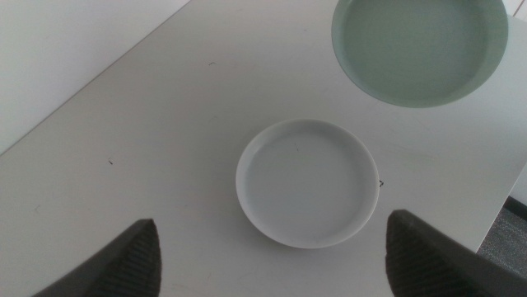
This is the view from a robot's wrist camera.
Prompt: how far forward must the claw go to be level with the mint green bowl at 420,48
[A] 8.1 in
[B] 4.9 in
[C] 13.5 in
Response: C

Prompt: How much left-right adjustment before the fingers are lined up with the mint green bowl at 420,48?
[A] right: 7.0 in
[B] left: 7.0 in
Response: A

